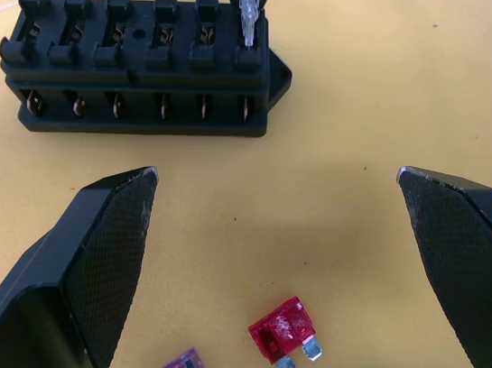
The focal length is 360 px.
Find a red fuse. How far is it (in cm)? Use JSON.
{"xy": [284, 330], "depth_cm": 10.2}
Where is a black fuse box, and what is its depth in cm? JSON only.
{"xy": [136, 71], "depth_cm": 11.3}
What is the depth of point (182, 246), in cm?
11.3
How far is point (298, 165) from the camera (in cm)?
12.8
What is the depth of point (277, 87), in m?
0.136
